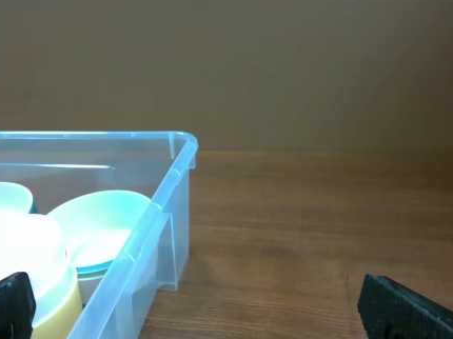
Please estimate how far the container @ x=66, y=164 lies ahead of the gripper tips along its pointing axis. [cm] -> 28.2
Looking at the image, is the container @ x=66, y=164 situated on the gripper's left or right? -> left
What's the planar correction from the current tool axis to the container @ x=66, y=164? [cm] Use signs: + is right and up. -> (-16.0, -9.0)
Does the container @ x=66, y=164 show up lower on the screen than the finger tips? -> no
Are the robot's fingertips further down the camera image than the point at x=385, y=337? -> no
